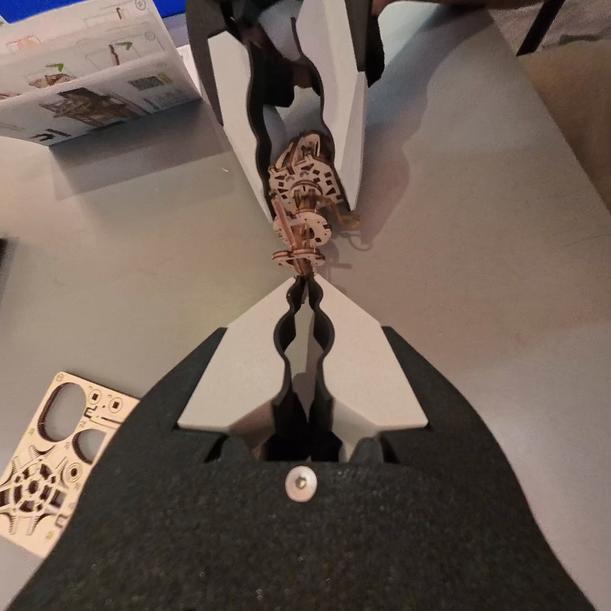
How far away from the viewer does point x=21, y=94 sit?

19.2 centimetres.

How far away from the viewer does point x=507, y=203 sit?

18.3 centimetres.

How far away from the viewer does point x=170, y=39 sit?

18.4 centimetres.

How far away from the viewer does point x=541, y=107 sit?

20.5 centimetres.

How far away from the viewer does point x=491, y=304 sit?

16.2 centimetres.

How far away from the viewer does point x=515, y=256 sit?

17.0 centimetres.

